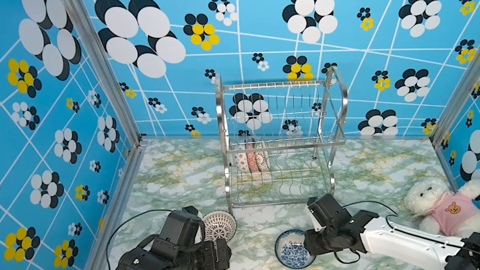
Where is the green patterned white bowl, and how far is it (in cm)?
(240, 158), 98.8 cm
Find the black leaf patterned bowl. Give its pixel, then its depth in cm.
(253, 166), 100.2 cm
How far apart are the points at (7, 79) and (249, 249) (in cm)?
71.6
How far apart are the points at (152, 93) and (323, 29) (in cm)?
61.9
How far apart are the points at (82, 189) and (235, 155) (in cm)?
46.5
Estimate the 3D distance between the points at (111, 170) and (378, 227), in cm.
93.4
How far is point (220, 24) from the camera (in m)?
0.930
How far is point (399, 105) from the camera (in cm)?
112.8
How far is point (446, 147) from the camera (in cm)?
120.8
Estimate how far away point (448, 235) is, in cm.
92.0
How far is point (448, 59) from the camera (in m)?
1.003
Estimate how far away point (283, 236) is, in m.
0.919
